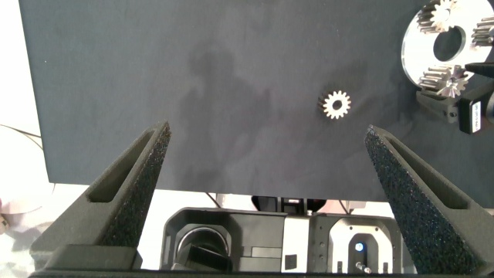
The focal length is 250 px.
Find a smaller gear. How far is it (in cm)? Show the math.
Position in the image: (335, 101)
Opposite edges: (320, 107), (350, 102)
Size in pixels = sqrt((350 - 320)^2 + (107 - 102)^2) = 30 px
True size: about 4.5 cm
Distance = focal length * true size / size in pixels = 250 * 4.5 / 30 = 37.5 cm
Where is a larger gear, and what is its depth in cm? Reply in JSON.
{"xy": [434, 20], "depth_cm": 33.0}
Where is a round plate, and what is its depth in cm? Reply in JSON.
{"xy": [475, 52], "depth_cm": 37.6}
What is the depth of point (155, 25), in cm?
33.1
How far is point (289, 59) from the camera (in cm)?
36.3
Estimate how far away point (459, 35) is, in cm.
37.3
